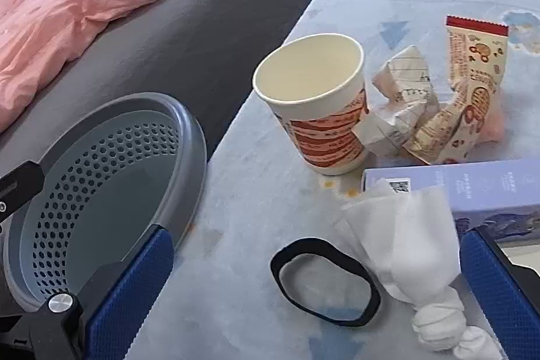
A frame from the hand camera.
length estimate for the red-and-white paper cup near 312,81: 9.4 centimetres
the red-and-white paper cup near 312,81 width: 5.9 centimetres
the red-and-white paper cup near 312,81 depth: 24.9 centimetres
camera depth of the crinkled snack wrapper near 445,139: 20.9 centimetres
